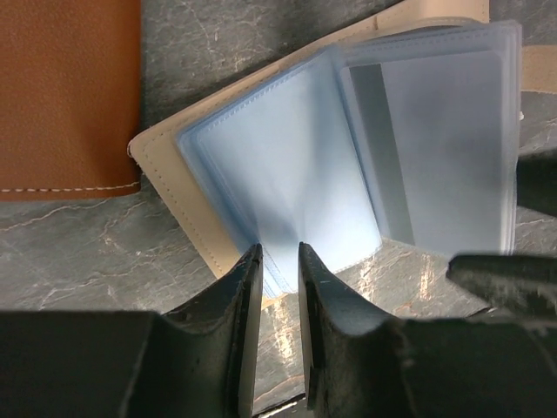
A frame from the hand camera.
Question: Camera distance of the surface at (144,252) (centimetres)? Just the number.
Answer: 13.8

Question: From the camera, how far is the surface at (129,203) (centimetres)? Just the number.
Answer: 12.7

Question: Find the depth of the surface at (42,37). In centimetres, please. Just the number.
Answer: 8.7

